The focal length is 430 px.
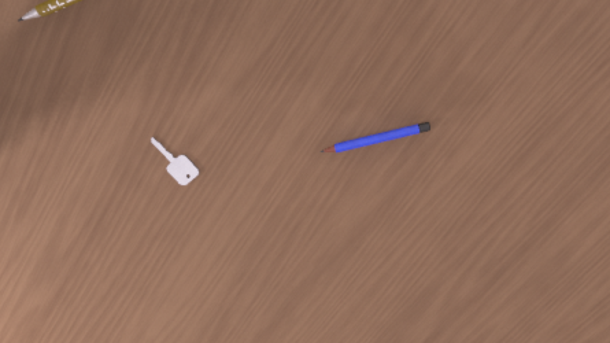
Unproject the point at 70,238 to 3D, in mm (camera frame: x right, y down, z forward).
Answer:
(-237, 69, 468)

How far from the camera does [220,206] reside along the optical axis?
0.434 metres

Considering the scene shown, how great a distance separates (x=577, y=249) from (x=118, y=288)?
18.91 inches

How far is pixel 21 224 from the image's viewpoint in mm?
470

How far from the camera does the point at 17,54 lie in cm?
41.2

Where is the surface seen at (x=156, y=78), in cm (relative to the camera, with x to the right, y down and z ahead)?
(-12.9, -8.2, 40.2)

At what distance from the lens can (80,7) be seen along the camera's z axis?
1.283 feet

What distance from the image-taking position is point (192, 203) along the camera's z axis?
437 millimetres

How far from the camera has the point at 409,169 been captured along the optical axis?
39.6cm

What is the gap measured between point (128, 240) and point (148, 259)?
28 millimetres

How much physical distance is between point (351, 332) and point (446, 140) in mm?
235

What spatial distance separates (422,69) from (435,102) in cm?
3.1

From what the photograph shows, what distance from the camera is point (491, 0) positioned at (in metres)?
0.341

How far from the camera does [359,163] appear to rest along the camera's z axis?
0.400m
